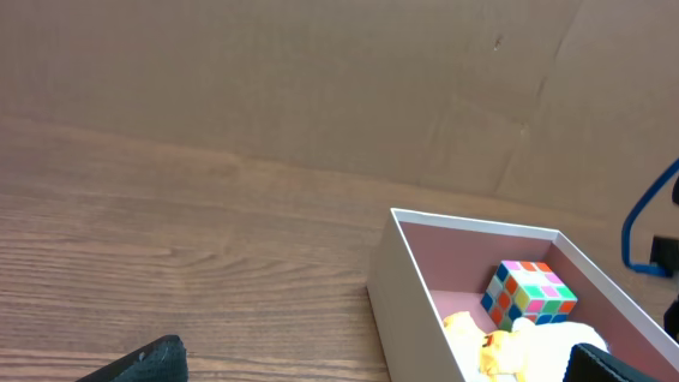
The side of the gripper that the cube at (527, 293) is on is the right.
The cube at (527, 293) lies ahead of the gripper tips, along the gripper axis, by 22 cm.
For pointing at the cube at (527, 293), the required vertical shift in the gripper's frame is down.
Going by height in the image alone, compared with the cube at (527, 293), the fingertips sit lower.
